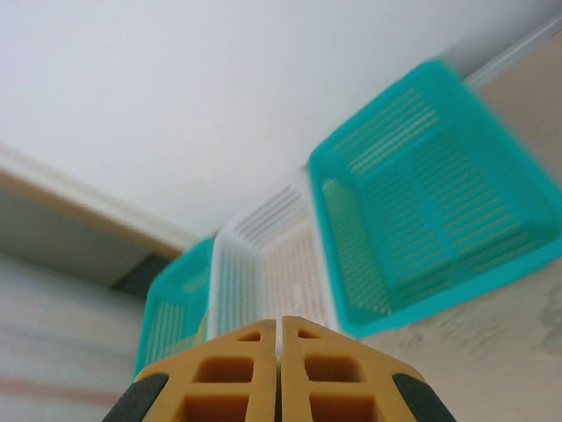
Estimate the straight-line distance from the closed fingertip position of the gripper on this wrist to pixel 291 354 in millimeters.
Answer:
24

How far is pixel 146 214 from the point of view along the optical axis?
34.34 inches

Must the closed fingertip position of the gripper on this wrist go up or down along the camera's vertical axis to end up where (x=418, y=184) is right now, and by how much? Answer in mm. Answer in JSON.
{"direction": "up", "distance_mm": 73}

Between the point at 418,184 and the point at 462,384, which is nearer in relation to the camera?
the point at 462,384

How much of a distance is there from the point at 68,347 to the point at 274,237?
0.617m

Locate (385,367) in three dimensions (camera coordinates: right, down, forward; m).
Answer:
(0.020, 0.030, 0.066)

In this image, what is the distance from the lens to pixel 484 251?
0.433 metres

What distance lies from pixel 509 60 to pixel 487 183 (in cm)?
24.8

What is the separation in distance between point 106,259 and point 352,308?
336.4cm

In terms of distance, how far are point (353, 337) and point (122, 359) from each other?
2.655 feet

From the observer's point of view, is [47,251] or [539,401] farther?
[47,251]

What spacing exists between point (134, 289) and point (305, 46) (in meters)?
3.332

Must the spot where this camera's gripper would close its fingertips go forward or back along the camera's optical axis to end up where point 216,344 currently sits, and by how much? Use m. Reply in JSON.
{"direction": "back", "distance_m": 0.019}

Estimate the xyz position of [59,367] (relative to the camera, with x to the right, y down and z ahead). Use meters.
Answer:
(-0.537, 0.388, 0.838)

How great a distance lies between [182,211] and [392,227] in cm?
53.3

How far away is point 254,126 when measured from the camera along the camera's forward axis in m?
0.697

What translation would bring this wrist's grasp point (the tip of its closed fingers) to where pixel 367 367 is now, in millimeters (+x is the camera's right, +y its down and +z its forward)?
(16, -4, -28)

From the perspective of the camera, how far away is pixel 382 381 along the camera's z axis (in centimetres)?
6.1

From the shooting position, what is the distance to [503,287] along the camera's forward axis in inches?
15.85

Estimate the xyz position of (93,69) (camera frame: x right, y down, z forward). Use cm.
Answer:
(-31.8, -23.8, 58.8)

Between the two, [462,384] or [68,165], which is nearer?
[462,384]

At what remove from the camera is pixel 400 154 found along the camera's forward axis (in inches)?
23.64

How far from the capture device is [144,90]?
24.52 inches

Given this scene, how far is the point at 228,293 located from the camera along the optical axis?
0.668m

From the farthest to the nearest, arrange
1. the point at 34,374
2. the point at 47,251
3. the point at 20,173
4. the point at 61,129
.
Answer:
1. the point at 47,251
2. the point at 34,374
3. the point at 20,173
4. the point at 61,129

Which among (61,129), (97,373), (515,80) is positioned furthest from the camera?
(97,373)

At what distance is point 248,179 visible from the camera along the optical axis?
31.77 inches
